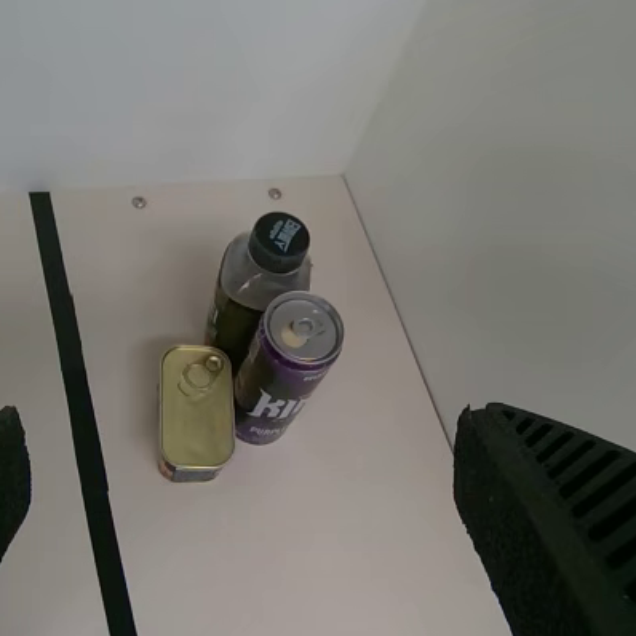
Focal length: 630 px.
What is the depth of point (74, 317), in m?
0.537
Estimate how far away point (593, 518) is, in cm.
8.1
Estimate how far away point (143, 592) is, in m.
0.458
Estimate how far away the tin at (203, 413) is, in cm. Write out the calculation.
Actual size ≈ 5.7 cm
Opposite edges: (159, 413), (234, 413)
Size in pixels = 234 − 159 = 75 px
Depth = focal length × actual size ÷ size in pixels = 630 × 5.7 ÷ 75 = 47.9 cm
